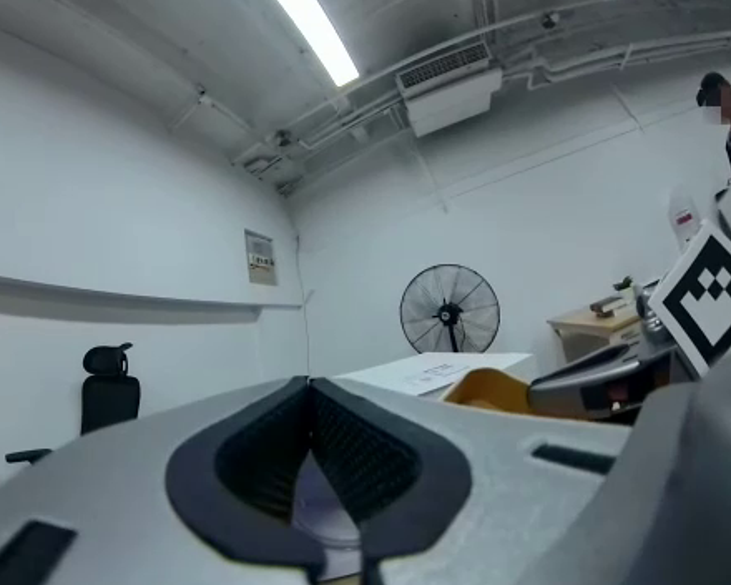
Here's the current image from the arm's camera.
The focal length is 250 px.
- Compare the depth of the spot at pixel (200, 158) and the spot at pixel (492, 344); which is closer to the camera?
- the spot at pixel (200, 158)
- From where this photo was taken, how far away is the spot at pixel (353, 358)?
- 292 centimetres
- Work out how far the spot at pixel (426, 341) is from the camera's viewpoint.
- 228 centimetres
